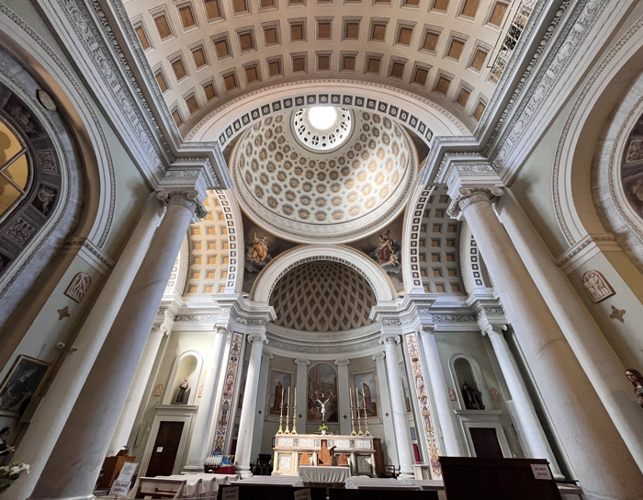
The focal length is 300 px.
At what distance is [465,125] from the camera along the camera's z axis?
28.2 feet

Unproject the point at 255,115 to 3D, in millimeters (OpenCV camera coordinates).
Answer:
(-2105, -4313, 9711)

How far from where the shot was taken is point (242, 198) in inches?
600

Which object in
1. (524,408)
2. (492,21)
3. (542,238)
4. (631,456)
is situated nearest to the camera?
(631,456)

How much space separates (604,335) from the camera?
16.1ft

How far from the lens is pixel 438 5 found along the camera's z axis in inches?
314

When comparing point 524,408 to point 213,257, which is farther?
point 213,257

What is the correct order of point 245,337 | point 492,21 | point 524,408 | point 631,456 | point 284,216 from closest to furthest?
point 631,456
point 492,21
point 524,408
point 245,337
point 284,216

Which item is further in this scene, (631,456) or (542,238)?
(542,238)

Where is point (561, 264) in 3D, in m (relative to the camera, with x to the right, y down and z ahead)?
(4.58, 0.27, 5.78)

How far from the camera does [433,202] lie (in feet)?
47.3

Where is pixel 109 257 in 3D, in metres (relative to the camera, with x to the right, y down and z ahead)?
(-4.21, 0.16, 6.03)

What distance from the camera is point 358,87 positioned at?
395 inches

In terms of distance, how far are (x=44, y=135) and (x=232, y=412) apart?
11.2 meters

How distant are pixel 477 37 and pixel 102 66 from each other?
8666 millimetres

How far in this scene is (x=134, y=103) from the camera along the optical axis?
263 inches

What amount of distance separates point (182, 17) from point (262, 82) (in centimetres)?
291

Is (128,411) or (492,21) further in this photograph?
(128,411)

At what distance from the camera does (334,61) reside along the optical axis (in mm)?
10000

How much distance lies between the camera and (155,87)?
6.89 m

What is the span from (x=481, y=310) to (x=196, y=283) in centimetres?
1336

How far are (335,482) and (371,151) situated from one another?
15.5 metres

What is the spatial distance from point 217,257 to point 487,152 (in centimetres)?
1244
